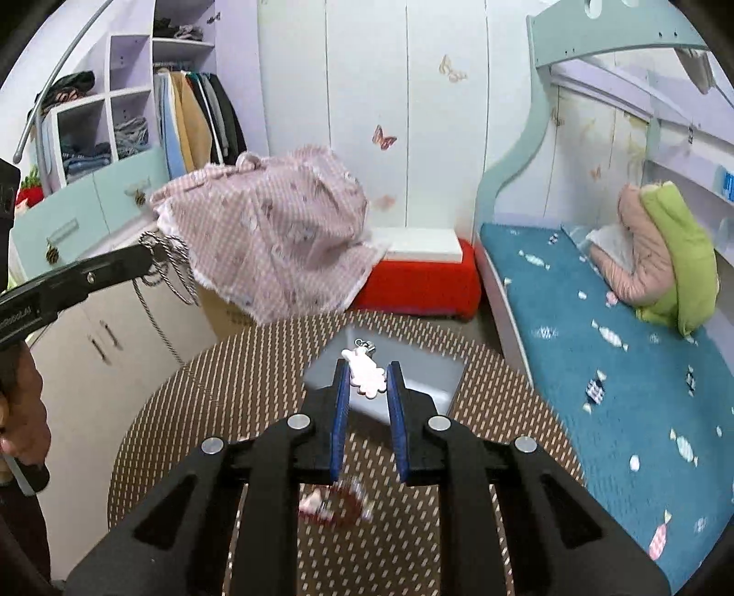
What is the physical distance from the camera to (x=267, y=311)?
89.7 cm

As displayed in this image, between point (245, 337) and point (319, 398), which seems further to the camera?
point (245, 337)

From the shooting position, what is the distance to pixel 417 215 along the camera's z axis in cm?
147.8

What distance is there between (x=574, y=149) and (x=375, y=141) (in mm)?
1091

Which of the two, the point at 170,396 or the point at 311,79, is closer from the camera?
the point at 170,396

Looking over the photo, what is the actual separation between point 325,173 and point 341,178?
0.254ft

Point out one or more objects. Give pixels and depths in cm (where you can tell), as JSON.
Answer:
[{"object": "blue cover", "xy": [619, 349]}, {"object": "chain", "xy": [176, 271]}, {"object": "carton", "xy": [222, 313], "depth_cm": 110.0}, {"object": "grey box", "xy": [413, 367], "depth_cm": 27.0}, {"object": "pink charm", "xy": [365, 372]}, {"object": "red stool", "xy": [422, 280], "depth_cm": 129.7}]

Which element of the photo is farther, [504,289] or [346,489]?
[504,289]

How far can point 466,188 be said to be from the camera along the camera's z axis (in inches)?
52.77

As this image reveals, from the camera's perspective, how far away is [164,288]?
878 millimetres

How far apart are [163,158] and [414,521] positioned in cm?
133.4

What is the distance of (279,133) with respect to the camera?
127.9 centimetres

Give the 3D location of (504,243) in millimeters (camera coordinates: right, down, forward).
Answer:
(654, -260, 1219)

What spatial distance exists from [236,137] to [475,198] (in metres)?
1.276

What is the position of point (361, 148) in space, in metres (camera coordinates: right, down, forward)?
(-0.029, -0.764, 1.300)

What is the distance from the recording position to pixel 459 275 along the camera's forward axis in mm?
1257

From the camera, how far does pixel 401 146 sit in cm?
126.7

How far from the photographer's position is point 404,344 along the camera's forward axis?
0.297m
